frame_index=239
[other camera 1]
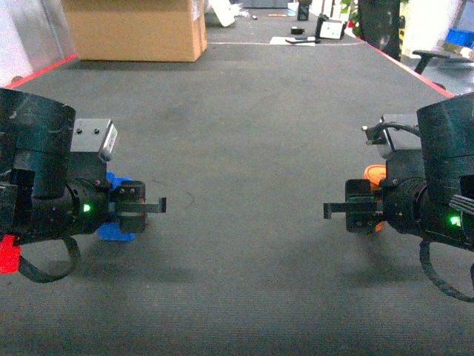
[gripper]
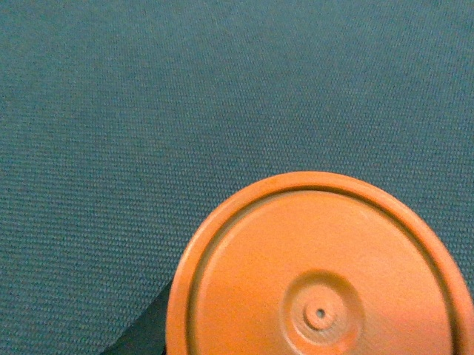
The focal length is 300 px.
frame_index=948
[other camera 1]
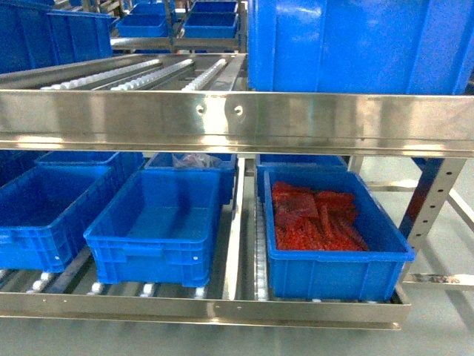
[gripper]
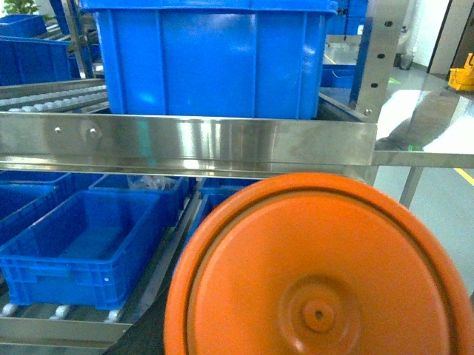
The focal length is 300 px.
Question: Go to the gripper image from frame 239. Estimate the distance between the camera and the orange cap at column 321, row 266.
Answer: 6.2 cm

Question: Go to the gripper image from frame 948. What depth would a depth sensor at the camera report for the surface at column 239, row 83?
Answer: 43.8 cm

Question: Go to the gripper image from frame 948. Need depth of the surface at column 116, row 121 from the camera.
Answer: 45.7 cm

